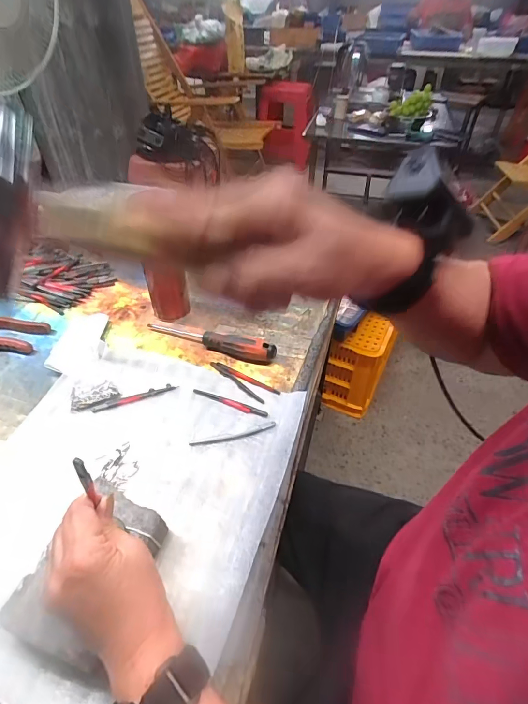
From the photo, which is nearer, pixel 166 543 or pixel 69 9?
pixel 166 543

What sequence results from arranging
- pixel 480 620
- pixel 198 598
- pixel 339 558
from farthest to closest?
pixel 339 558 > pixel 198 598 > pixel 480 620

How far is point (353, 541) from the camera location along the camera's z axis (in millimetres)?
448

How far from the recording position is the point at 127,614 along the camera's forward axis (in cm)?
24.2

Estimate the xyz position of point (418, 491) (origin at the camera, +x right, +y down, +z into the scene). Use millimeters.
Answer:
(394, 355, 980)

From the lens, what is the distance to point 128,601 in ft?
0.802

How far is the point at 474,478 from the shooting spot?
0.253 meters

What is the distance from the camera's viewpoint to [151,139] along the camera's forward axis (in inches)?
54.61

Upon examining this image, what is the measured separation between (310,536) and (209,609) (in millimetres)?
161

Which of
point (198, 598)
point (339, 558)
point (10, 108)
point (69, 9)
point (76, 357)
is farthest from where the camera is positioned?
point (69, 9)

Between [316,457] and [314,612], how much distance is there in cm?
62.2

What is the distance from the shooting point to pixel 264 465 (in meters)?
0.419

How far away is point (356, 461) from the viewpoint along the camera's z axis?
1039 mm

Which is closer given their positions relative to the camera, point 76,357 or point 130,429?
point 130,429

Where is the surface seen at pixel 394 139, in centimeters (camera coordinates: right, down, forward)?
(52.7, -85.8, 154.9)

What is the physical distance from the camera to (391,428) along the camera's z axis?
113.9 centimetres

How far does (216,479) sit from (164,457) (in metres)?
0.068

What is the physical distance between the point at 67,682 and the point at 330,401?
3.024 ft

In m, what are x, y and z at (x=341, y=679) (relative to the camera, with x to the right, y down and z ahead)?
(0.073, 0.308, 0.362)

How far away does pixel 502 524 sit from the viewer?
210mm

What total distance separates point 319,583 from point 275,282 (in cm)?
37.8

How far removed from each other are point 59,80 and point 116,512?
57.93 inches

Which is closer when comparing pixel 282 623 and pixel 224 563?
pixel 224 563
